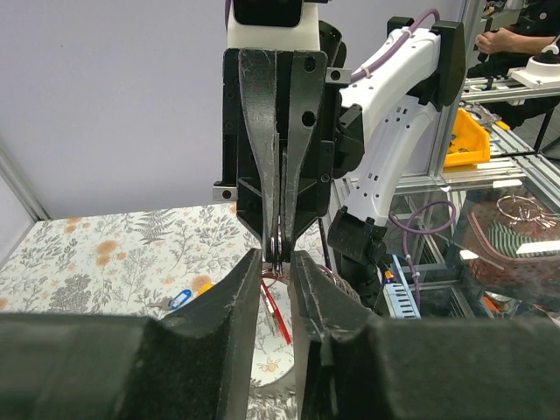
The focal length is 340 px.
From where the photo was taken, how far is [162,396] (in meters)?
0.04

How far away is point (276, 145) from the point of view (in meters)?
0.18

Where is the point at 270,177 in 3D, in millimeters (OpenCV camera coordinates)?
(-5, -18, 165)

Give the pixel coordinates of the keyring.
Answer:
(276, 253)

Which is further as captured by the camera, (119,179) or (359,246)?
(119,179)

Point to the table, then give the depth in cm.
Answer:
(79, 262), 72.9 cm

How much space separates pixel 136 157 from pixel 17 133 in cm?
25.8

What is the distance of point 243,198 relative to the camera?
0.21m

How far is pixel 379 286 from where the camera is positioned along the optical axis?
596 mm

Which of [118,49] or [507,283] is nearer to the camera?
[507,283]

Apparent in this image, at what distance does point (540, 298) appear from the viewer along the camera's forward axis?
0.56 meters

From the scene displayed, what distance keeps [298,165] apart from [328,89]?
7.8 cm

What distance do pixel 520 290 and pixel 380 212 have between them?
30.1 centimetres

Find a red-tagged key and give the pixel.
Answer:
(278,316)

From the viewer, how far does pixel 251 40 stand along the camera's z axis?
0.668 feet

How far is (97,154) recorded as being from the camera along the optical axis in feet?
2.62

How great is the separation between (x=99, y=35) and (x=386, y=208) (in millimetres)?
620

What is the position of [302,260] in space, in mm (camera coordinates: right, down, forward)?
(7, 17, 126)

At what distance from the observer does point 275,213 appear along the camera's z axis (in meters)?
0.16

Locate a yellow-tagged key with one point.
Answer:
(203,287)

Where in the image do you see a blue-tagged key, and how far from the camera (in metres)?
(180,297), 0.632 metres

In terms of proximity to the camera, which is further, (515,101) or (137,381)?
(515,101)
